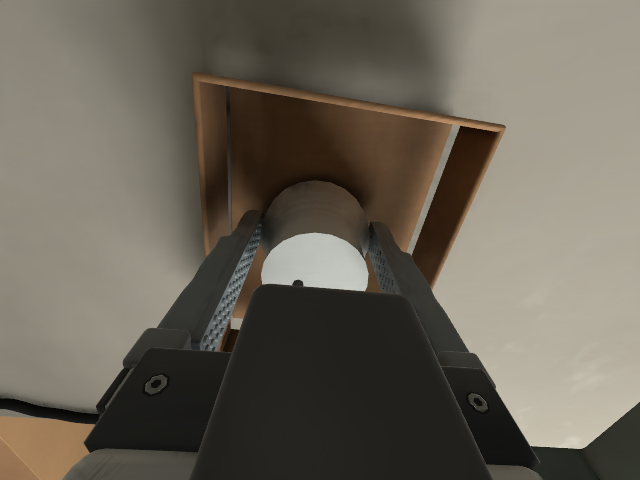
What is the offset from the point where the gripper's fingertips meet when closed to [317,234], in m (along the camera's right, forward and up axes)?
(0.001, -0.054, -0.006)

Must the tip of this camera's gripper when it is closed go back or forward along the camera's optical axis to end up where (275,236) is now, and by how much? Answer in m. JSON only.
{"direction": "back", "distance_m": 0.038}

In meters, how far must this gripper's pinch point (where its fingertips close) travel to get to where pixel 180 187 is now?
0.095

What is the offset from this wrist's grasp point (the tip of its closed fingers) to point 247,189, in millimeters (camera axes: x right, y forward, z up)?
(-45, 3, 25)

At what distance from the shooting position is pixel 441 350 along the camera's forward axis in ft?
0.262

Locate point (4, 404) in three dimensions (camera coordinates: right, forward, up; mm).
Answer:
(-341, 282, -178)

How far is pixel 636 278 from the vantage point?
0.688ft

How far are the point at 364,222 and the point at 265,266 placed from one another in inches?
2.51

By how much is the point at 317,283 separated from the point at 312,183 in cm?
6.1

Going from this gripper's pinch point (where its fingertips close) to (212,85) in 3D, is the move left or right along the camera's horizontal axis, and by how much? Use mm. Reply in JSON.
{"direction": "left", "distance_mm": 45}

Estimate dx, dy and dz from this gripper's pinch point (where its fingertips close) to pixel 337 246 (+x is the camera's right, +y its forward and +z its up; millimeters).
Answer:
(10, -51, -11)

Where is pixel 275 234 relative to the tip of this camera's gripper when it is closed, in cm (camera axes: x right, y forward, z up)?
(-2.1, -3.4, -0.5)

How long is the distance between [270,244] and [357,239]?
45 mm

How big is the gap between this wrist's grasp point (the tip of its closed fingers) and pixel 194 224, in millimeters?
90

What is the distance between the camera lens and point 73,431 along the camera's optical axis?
44.09 inches

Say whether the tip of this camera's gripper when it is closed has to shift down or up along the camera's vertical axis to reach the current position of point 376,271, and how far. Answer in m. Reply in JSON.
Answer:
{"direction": "down", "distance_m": 0.025}

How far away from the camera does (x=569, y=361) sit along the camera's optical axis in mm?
259

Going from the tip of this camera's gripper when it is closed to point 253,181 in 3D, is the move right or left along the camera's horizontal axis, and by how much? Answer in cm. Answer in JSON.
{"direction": "left", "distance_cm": 4.1}

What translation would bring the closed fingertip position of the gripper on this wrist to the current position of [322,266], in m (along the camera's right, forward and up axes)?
(0.004, -0.046, -0.020)

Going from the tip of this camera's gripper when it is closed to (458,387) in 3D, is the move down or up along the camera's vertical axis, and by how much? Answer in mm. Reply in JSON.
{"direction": "down", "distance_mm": 41}
